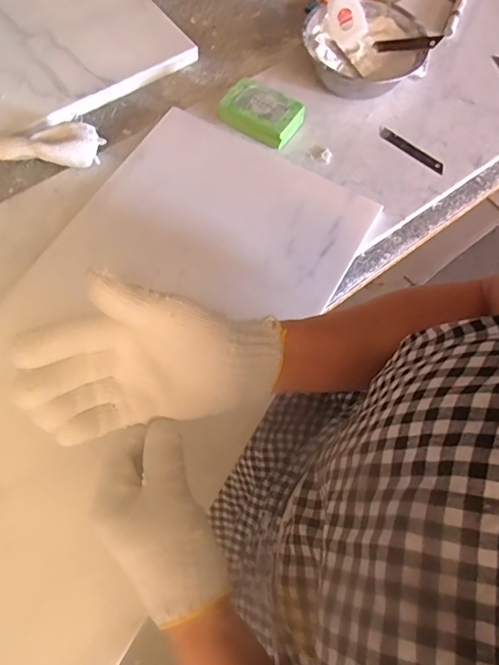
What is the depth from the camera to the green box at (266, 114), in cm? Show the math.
Opposite edges: (224, 95), (296, 132)
Actual size parallel to the image plane ≈ 10.5 cm
Size in pixels = √((296 − 224)² + (132 − 95)²) = 81 px
Focal length ≈ 450 px
Distance from the camera = focal length × actual size / size in pixels = 450 × 10.5 / 81 = 58.3 cm
